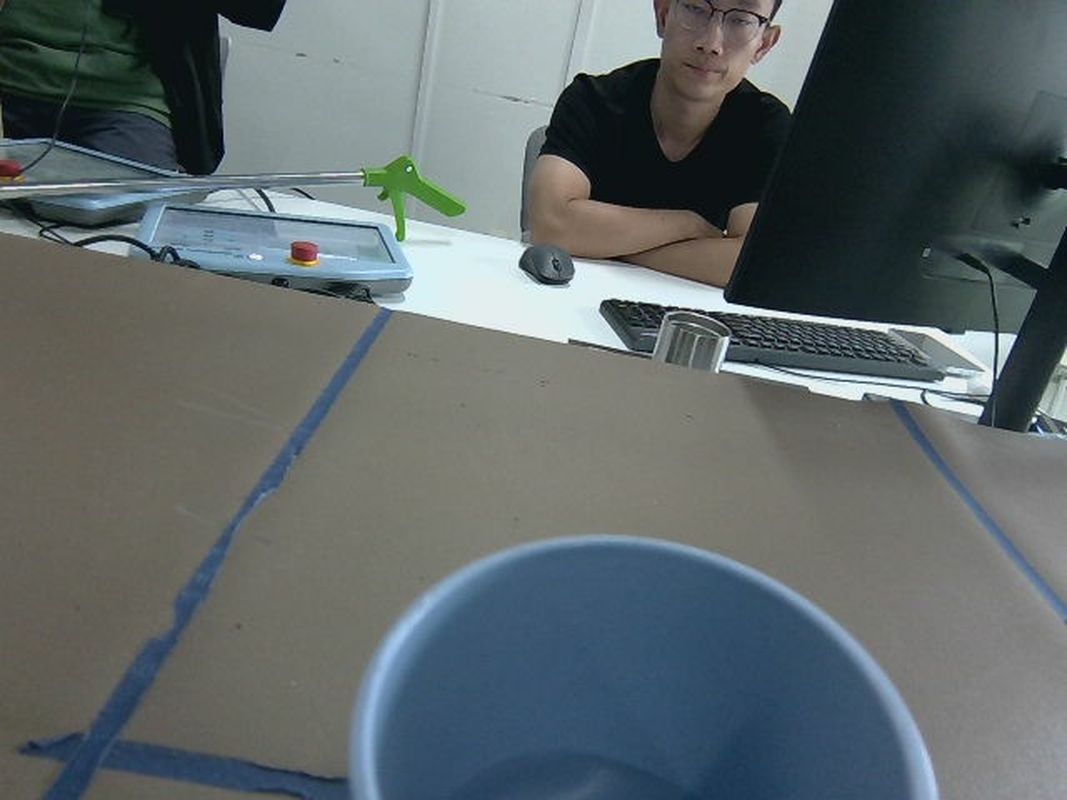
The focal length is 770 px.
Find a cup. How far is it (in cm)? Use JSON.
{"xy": [694, 340], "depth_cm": 63.1}
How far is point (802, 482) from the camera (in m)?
0.464
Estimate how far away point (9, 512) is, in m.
0.306
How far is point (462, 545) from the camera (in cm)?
34.4
